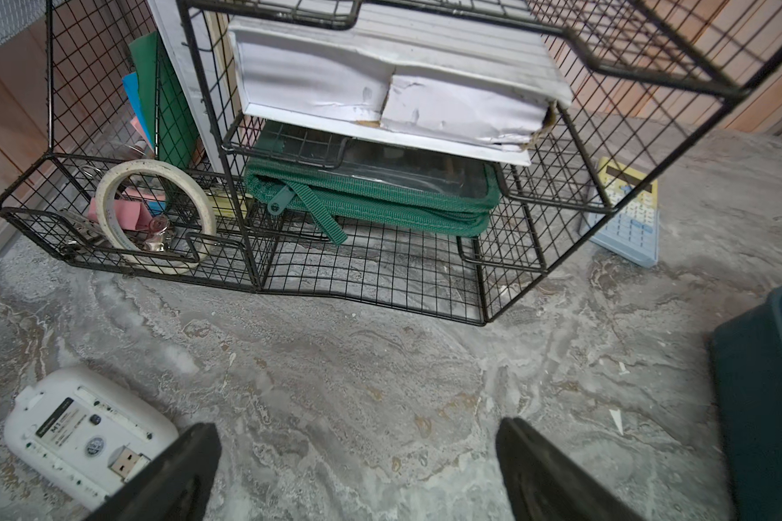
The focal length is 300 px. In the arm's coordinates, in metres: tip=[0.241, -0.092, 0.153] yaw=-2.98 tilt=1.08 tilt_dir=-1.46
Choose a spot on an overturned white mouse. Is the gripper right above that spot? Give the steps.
Overturned white mouse: pixel (84, 431)
Spot straight below the gripper: (338, 458)
Error right in the image ≈ -0.160 m
Error up in the image ≈ 0.011 m
Image right, in the arm's axes = (cos(yaw), sin(yaw)) = (cos(-2.98), sin(-2.98)) = (-0.987, -0.161)
Image up, in the arm's axes = (-sin(yaw), cos(yaw)) = (0.161, -0.987)
Move = error right × image right + error up × image up = -0.160 × (-0.987, -0.161) + 0.011 × (0.161, -0.987) = (0.160, 0.015) m
New position = tip + move = (0.241, -0.092) + (0.160, 0.015) = (0.401, -0.077) m
Length of the move = √(0.160² + 0.015²) = 0.161 m
Lined up (within 0.02 m)? 0.161 ≥ 0.02, so no
